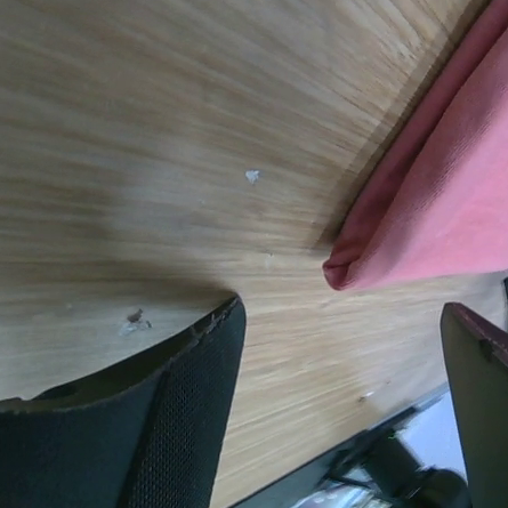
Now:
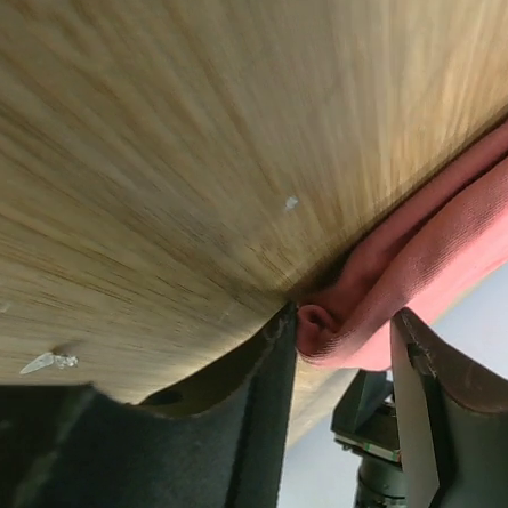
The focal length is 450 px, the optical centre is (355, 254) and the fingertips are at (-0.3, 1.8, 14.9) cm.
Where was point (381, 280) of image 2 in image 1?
[394, 202]
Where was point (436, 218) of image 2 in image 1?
[437, 129]
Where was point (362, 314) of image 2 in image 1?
[379, 238]
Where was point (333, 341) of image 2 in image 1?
[360, 267]
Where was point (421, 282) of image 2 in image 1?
[431, 196]
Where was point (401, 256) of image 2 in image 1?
[409, 175]
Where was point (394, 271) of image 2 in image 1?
[403, 191]
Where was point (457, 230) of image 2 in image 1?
[456, 136]
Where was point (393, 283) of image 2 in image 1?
[404, 203]
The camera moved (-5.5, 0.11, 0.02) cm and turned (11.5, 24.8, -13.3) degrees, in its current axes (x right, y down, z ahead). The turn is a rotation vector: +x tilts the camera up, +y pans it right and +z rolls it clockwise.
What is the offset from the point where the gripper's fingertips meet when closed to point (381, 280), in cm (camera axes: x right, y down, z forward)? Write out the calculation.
Same point in image 1: (394, 202)
Lens distortion: small
Corrected for the turn = (394, 202) rotated by (-11.5, -24.8, 13.3) degrees = (195, 280)
Disparity in x = 195 - 381 = -186 px
Pixels from centre = 195 - 355 = -160 px
Depth = (focal length * move right - pixels from centre * move ahead) / disparity = (450 * (-5.5) - (-160) * 0.02) / (-186) = (-2475 - (-3.2)) / (-186) = -2471.8 / (-186) = 13.3 cm
Right of the camera = (x - centre x) * depth / focal length = (381 - 355) * 13.3 / 450 = 0.8 cm
Down from the camera = (y - centre y) * depth / focal length = (280 - 254) * 13.3 / 450 = 0.8 cm
From the fingertips = (right, down, depth) - fingertips = (0.8, 0.8, 13.3) - (-0.3, 1.8, 14.9) = (1.1, -1.0, -1.6) cm
Between the fingers? no
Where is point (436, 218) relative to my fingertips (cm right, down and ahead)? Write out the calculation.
Same point in image 1: (437, 129)
Lens distortion: small
Corrected for the turn = (437, 129) rotated by (-11.5, -24.8, 13.3) degrees = (256, 221)
Disparity in x = 256 - 436 = -180 px
Pixels from centre = 256 - 355 = -99 px
Depth = (focal length * move right - pixels from centre * move ahead) / disparity = (450 * (-5.5) - (-99) * 0.02) / (-180) = (-2475 - (-1.98)) / (-180) = -2473.02 / (-180) = 13.7 cm
Right of the camera = (x - centre x) * depth / focal length = (436 - 355) * 13.7 / 450 = 2.5 cm
Down from the camera = (y - centre y) * depth / focal length = (218 - 254) * 13.7 / 450 = -1.1 cm
From the fingertips = (right, down, depth) - fingertips = (2.5, -1.1, 13.7) - (-0.3, 1.8, 14.9) = (2.8, -2.9, -1.2) cm
Between the fingers? no
